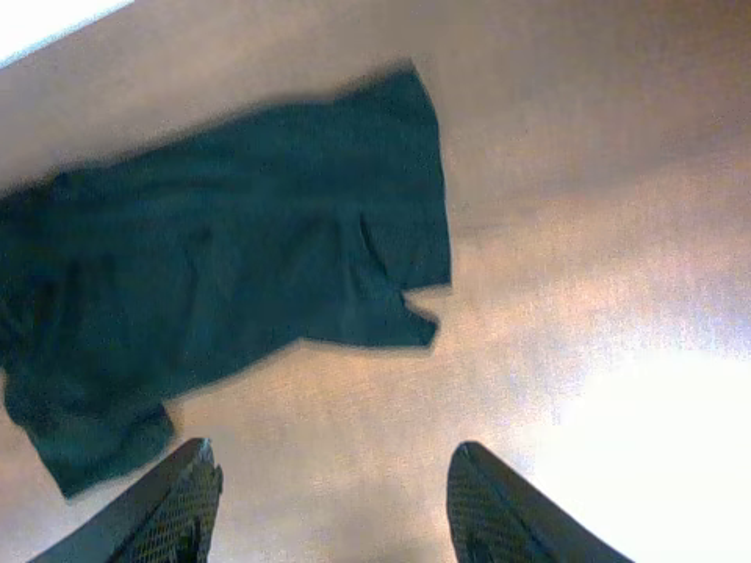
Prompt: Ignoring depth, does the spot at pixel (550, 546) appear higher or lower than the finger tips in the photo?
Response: lower

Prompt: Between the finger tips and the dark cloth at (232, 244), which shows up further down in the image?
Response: the finger tips

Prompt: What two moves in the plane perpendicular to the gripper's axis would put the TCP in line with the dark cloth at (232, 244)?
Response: left 102 millimetres, then down 110 millimetres

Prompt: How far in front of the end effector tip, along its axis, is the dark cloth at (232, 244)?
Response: 410 millimetres

